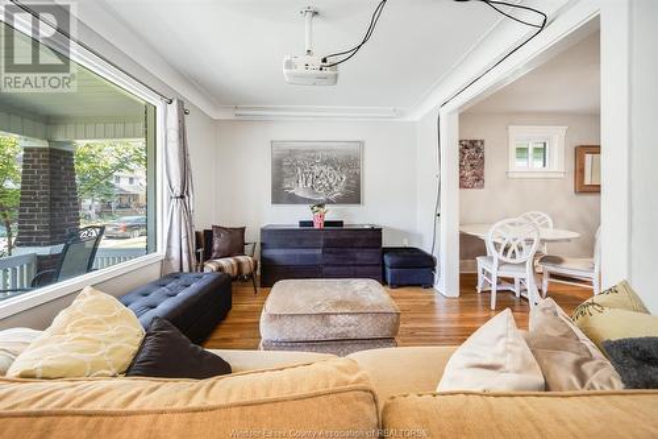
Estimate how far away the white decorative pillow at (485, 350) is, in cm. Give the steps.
Edge pixels: (436, 387), (545, 387)
True span ≈ 26.2 cm
Apparent span = 545 − 436 = 109 px
Focal length ≈ 290 px
Distance = focal length × true span ÷ apparent span = 290 × 26.2 ÷ 109 = 69.7 cm
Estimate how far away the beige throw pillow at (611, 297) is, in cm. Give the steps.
Edge pixels: (573, 314), (647, 308)
True span ≈ 26.1 cm
Apparent span = √((647 − 573)² + (314 − 308)²) = 74 px
Distance = focal length × true span ÷ apparent span = 290 × 26.1 ÷ 74 = 102.3 cm
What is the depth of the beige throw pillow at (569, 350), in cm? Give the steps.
Edge pixels: (542, 299), (617, 390)
True span ≈ 29.3 cm
Apparent span = √((617 − 542)² + (390 − 299)²) = 118 px
Distance = focal length × true span ÷ apparent span = 290 × 29.3 ÷ 118 = 72.0 cm
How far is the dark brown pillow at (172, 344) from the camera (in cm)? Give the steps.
Edge pixels: (129, 365), (232, 370)
True span ≈ 31.0 cm
Apparent span = √((232 − 129)² + (370 − 365)²) = 103 px
Distance = focal length × true span ÷ apparent span = 290 × 31.0 ÷ 103 = 87.3 cm
